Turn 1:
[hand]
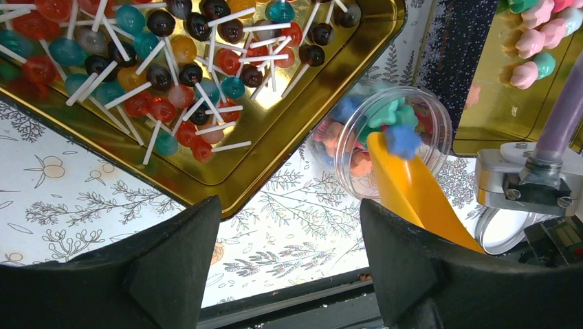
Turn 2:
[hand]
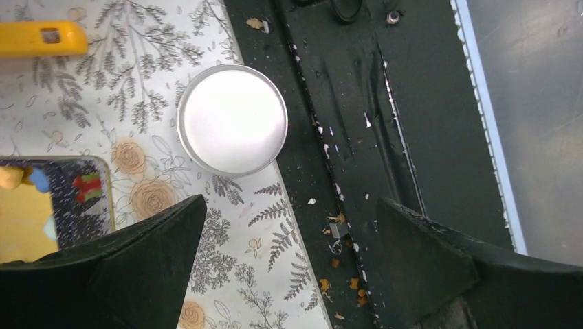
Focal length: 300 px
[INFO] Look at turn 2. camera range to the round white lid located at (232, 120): 0.233m
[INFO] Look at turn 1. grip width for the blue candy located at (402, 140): 0.023m
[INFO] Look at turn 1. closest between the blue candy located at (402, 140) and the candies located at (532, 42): the blue candy
